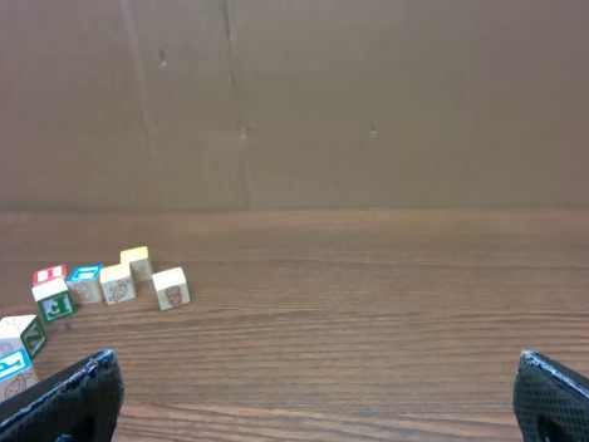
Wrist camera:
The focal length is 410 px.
> Looking at the image, how far left or right of the fingertips is the blue-faced block seen at column 9, row 369? No need to be exact.
0.24 meters to the left
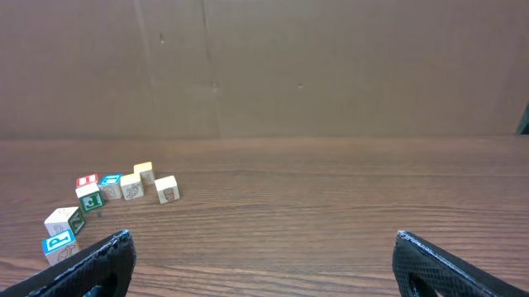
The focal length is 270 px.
> Looking at the image, how far left or right of the fingertips is the blue-and-white block seen at column 60, row 244? No need to be exact.
0.24 meters to the left
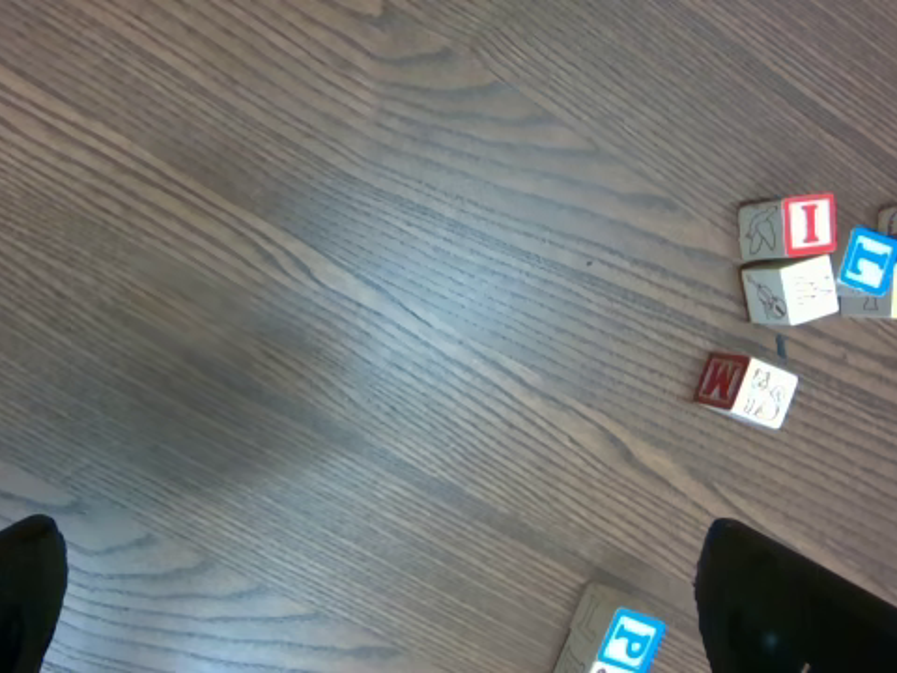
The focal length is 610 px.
> Looking at the image, how far left or right of the fingertips is the blue block seen at column 630, row 642? No need to be exact.
0.13 meters to the right
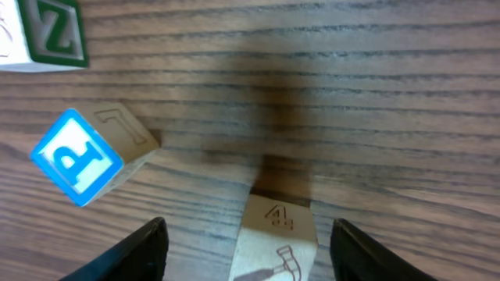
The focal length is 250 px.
> Looking at the image, how far left or right of the fingertips is the hammer block seen at column 278, row 233? No need to be exact.
0.01 meters to the right
